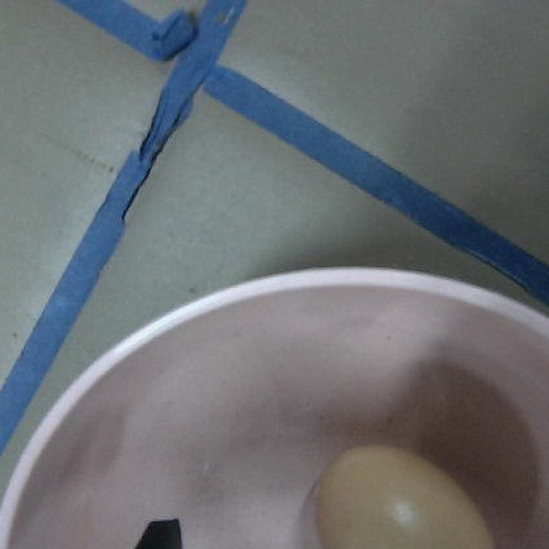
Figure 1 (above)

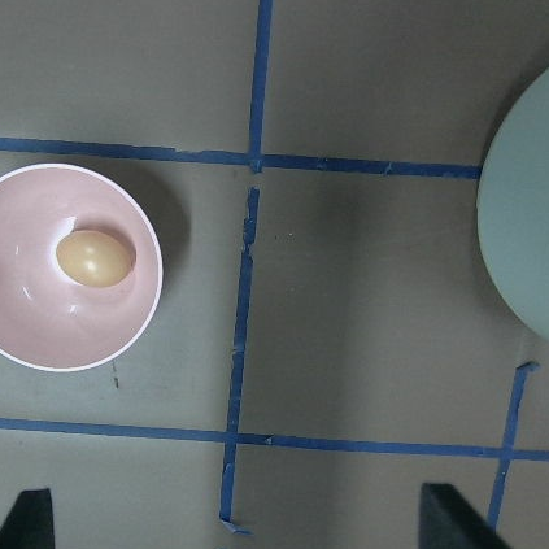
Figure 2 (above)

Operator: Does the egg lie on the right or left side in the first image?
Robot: Right.
